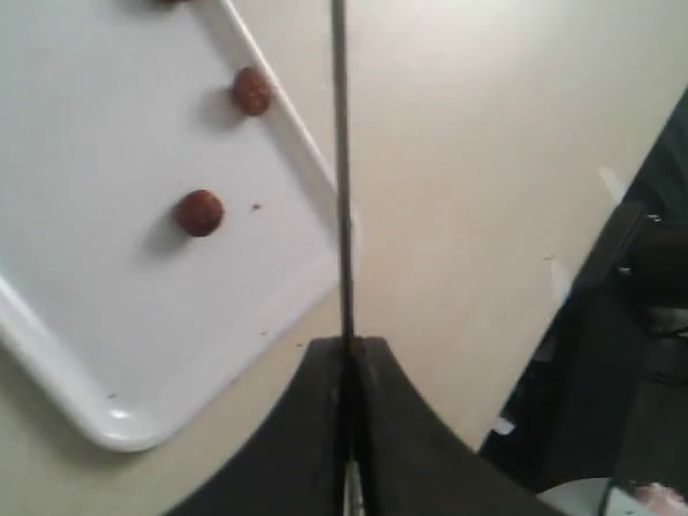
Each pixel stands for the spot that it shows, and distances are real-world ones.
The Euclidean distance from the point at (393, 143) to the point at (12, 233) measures 23.4 cm.
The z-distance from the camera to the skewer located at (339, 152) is 35.5 cm.
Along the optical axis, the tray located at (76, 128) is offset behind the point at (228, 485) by 20.0 cm.
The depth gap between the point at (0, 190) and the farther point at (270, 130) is 7.6 cm.
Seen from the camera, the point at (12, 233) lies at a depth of 25.5 cm.
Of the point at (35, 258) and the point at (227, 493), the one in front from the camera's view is the point at (227, 493).
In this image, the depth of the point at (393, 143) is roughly 38.6 cm.
